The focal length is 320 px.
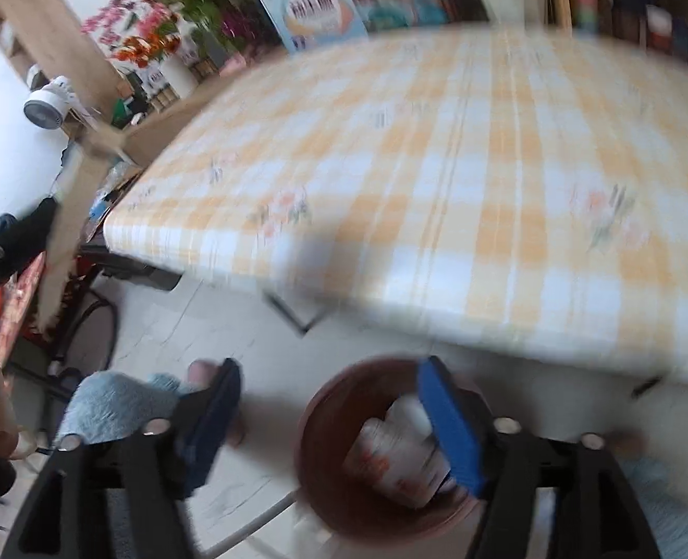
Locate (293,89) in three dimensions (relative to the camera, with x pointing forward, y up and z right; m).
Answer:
(0.488, 0.334, -0.085)

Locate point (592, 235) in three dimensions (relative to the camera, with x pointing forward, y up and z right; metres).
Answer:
(0.176, 0.032, 0.177)

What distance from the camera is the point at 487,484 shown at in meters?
0.06

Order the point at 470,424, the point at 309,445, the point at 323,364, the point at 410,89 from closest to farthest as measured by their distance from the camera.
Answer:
the point at 470,424 < the point at 410,89 < the point at 309,445 < the point at 323,364

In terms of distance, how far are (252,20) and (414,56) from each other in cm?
79.4

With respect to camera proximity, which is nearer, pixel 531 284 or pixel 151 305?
pixel 531 284

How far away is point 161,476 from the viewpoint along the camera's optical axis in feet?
0.20

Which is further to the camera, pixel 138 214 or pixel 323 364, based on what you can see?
pixel 323 364

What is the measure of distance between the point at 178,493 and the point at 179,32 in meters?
1.40

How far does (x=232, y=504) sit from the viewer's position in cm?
61.8

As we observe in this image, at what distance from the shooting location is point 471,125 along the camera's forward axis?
0.909 feet

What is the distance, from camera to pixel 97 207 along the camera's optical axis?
3.430ft

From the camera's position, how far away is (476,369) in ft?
2.04

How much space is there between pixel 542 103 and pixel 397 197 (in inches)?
8.57

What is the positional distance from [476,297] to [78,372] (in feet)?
5.37

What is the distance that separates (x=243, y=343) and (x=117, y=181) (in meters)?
0.88

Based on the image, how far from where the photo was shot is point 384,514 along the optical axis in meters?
0.44

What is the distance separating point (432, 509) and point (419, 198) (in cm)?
51.0

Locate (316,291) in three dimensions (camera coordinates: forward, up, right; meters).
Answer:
(0.253, -0.009, -0.022)

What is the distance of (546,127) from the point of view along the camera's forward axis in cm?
24.4

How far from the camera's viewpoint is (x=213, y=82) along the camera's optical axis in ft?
3.22

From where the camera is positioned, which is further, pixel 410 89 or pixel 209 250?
pixel 410 89

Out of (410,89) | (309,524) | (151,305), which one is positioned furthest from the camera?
(151,305)
